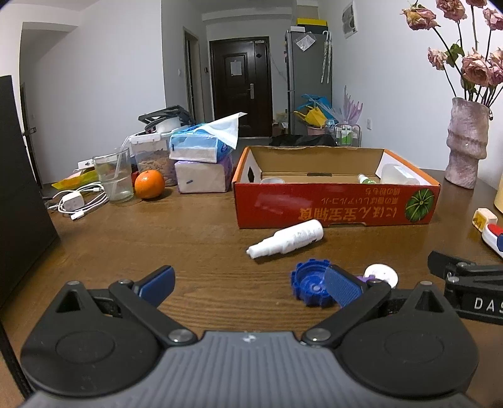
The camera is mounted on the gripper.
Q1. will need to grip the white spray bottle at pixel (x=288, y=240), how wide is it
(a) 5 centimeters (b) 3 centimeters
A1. b

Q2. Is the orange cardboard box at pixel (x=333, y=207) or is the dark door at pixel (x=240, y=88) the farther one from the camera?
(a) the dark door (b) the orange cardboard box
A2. a

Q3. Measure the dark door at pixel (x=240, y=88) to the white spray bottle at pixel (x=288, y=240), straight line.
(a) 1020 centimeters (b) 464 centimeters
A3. b

